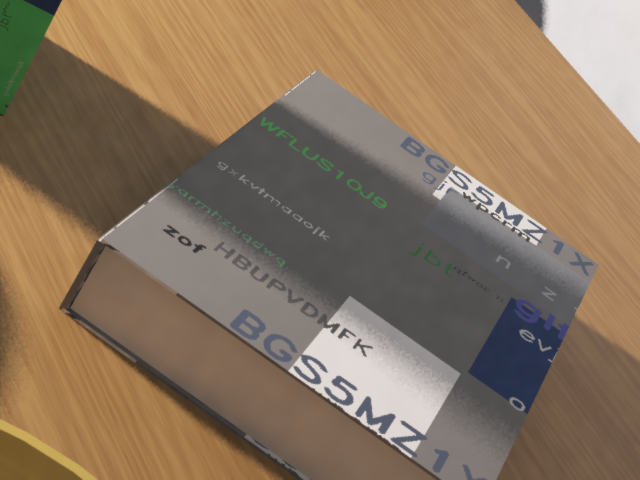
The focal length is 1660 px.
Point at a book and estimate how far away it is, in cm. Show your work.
Position in the image: (339, 296)
Opposite edges: (172, 181), (522, 423)
Apparent span = sqrt((522 - 172)^2 + (423 - 181)^2) = 426 px
True span ≈ 12.8 cm
Depth = focal length * true span / apparent span = 1660 * 12.8 / 426 = 49.9 cm
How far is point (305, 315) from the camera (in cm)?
48.1
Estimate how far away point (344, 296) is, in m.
0.501
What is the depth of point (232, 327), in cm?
45.7
